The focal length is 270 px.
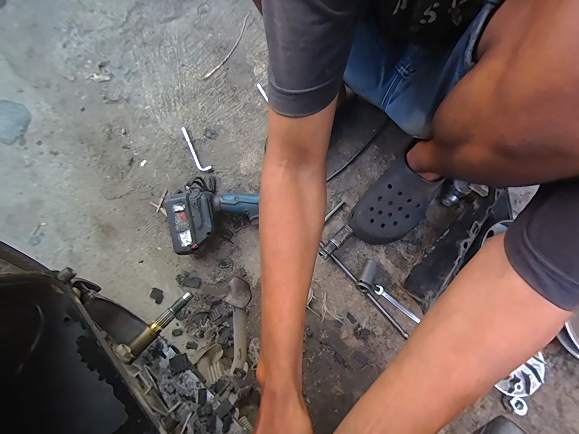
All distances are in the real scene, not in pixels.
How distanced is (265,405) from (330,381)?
0.26 meters

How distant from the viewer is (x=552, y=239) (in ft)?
0.69

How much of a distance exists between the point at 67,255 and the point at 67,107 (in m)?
0.36

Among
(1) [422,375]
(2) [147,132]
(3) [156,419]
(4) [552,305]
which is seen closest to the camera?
(3) [156,419]

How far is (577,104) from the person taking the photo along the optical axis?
141 mm

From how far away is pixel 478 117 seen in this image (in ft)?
0.69

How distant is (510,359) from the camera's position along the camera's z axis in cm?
22.5

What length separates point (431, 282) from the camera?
0.44 m

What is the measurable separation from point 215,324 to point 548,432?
1.988 feet

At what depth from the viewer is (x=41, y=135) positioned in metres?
0.65

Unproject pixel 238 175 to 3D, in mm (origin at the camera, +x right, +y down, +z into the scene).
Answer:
(-110, -91, 592)

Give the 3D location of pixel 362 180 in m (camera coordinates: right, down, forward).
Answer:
(0.156, -0.079, 0.581)

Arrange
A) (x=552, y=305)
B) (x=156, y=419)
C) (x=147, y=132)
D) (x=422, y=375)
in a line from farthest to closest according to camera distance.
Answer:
(x=147, y=132), (x=422, y=375), (x=552, y=305), (x=156, y=419)

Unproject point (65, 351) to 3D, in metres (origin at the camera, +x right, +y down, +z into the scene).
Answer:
(-0.165, 0.099, 0.200)

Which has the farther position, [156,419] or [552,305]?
[552,305]

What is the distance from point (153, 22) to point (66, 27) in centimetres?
22.1

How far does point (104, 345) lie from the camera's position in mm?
205

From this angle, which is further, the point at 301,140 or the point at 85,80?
the point at 85,80

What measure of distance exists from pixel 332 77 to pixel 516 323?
25.9 centimetres

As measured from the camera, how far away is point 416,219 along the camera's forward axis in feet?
1.72

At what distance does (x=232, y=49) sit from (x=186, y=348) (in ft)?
2.21

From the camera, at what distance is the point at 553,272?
0.705 feet

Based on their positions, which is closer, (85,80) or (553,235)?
(553,235)
